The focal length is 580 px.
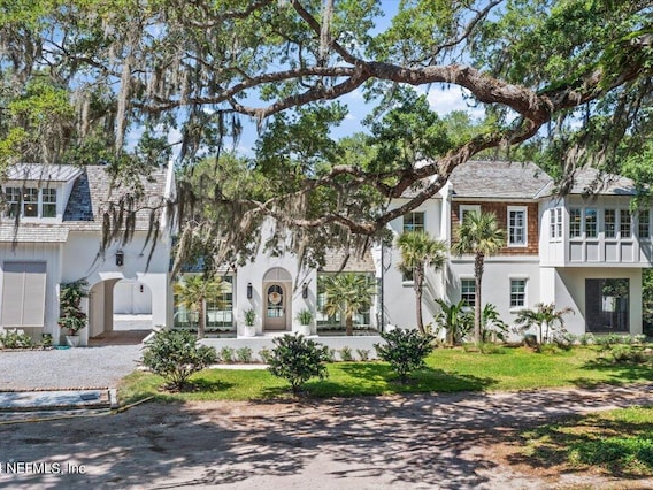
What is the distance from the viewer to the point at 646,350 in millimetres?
19791

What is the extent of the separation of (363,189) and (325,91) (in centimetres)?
435

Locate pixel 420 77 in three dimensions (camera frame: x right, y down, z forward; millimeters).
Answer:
(1376, -2456, 8458)

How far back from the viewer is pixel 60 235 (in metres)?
19.3

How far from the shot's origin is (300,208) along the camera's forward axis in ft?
35.5

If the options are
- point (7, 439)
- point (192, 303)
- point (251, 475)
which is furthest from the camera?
point (192, 303)

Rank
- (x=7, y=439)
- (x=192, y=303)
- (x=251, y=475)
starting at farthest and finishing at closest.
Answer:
(x=192, y=303) → (x=7, y=439) → (x=251, y=475)

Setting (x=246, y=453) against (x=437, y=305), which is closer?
(x=246, y=453)

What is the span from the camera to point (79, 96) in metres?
8.60

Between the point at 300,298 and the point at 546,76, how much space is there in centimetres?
1227

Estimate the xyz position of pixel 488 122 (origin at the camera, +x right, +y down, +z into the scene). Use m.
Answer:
(3.90, -2.96, 13.91)

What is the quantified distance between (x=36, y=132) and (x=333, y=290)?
13300 mm

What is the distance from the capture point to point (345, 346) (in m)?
17.6

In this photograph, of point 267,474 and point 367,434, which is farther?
point 367,434

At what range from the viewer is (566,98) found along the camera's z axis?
8.09 m

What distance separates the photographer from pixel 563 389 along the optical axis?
46.9 feet

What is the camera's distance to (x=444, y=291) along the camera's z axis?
2198 centimetres

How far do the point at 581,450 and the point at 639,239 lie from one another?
15.3 m

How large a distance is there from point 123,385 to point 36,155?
6.86 metres

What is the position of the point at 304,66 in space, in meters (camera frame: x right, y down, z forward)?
(-0.41, -3.26, 10.50)

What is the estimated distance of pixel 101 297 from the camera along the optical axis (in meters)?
23.2

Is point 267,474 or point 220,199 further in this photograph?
point 220,199

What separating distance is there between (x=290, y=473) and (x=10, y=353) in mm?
13594
